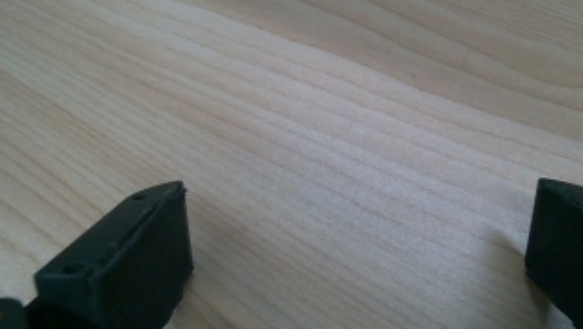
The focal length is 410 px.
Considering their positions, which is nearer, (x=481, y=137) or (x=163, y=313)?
(x=163, y=313)

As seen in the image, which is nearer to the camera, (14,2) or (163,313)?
(163,313)

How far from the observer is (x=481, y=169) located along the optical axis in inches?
4.39

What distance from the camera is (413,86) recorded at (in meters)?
0.127

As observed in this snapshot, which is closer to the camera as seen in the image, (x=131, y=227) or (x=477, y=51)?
(x=131, y=227)

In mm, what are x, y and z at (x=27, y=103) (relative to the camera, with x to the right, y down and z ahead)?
(-81, -19, 131)

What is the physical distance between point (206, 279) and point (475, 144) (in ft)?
0.274

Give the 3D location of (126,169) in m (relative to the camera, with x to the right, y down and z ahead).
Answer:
(-0.046, 0.001, 0.118)

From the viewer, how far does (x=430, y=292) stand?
0.316ft

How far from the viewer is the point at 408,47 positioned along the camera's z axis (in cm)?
13.5

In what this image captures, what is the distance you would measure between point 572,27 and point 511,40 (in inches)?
0.97

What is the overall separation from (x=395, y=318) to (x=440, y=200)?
0.034 meters

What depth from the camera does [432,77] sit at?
128 millimetres

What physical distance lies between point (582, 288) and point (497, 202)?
0.040 m

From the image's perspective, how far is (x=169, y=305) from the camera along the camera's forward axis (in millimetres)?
82

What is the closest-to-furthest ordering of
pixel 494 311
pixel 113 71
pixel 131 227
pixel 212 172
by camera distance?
pixel 131 227 < pixel 494 311 < pixel 212 172 < pixel 113 71

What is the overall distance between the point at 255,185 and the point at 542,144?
0.085 m

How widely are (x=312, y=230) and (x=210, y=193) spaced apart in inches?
1.18

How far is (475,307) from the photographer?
0.094 m

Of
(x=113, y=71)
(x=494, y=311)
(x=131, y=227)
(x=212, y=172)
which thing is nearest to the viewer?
(x=131, y=227)

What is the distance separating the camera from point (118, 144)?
122 mm

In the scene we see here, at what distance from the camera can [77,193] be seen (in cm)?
11.5

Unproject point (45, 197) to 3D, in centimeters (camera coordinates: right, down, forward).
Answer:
(-6.6, 0.9, 11.5)
